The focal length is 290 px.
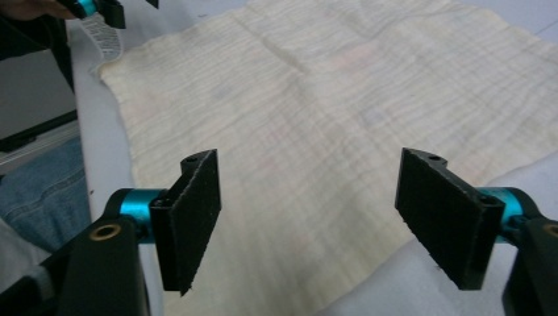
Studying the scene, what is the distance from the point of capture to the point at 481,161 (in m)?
0.154

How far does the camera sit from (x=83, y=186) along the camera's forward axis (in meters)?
0.306

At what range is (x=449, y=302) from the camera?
11.8cm

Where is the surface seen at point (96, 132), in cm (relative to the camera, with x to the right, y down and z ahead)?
(-14.6, -2.0, 22.9)

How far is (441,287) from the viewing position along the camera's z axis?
0.397 ft

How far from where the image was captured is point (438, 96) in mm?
188

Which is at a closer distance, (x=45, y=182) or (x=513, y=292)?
(x=513, y=292)

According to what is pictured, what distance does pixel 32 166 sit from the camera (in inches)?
12.84

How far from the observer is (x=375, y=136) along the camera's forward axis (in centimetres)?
17.7

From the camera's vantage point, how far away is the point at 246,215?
0.159 metres

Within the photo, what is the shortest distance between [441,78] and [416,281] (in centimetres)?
14.2

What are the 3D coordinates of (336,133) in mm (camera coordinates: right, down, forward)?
(37, -15, 183)

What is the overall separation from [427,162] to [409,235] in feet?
0.208

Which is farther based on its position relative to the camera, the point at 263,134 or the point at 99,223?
the point at 263,134

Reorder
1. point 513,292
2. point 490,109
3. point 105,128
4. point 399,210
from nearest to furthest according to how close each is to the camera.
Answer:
point 513,292 < point 399,210 < point 490,109 < point 105,128

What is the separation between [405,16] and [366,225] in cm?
20.5

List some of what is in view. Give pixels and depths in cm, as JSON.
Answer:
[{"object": "cloth", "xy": [329, 99], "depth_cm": 20.4}]

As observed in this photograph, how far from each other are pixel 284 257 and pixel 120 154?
0.476ft
